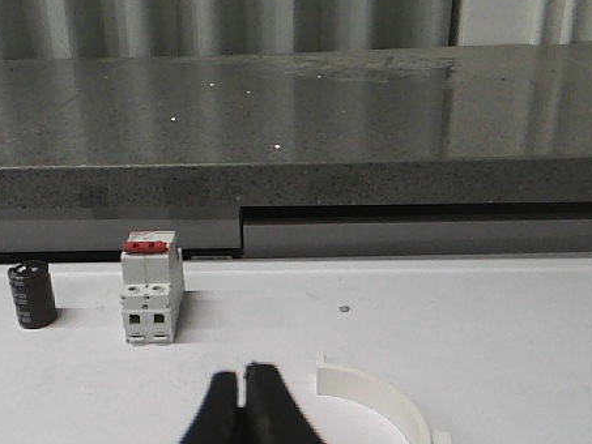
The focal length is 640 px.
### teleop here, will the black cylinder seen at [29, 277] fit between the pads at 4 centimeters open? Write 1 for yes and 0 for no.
1

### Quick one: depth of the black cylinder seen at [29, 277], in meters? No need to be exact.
0.49 meters.

